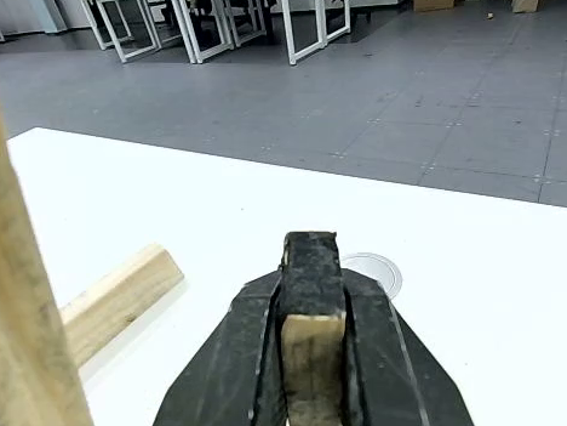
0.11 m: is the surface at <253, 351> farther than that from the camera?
No

